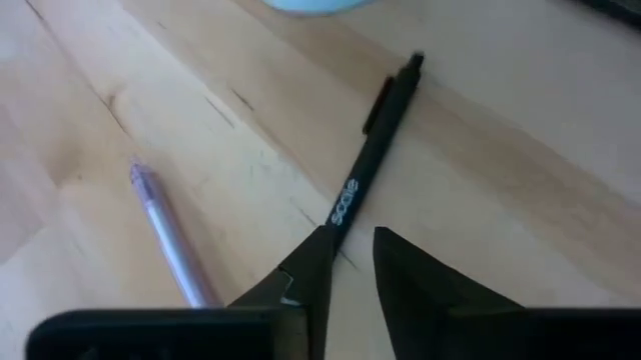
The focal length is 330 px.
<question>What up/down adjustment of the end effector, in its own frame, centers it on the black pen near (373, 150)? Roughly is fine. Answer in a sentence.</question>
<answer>The up/down move of the end effector in its own frame that lines it up with the black pen near (373, 150) is 2 cm up.</answer>
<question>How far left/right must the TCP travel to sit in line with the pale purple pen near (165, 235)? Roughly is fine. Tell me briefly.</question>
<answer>8 cm to the left, more or less.</answer>
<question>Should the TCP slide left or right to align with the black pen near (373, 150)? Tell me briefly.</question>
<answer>Right, no doubt.</answer>
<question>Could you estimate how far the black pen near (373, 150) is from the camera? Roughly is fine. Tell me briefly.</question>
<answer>14 cm from the camera.</answer>
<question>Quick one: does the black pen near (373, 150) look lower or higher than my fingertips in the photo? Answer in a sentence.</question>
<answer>In the photo, the black pen near (373, 150) appears higher than the fingertips.</answer>
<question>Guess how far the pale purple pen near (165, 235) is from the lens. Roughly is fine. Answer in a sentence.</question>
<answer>The pale purple pen near (165, 235) sits about 14 cm away.</answer>
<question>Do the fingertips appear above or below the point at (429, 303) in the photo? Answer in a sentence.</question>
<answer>The fingertips appear above the point at (429, 303) in the photo.</answer>
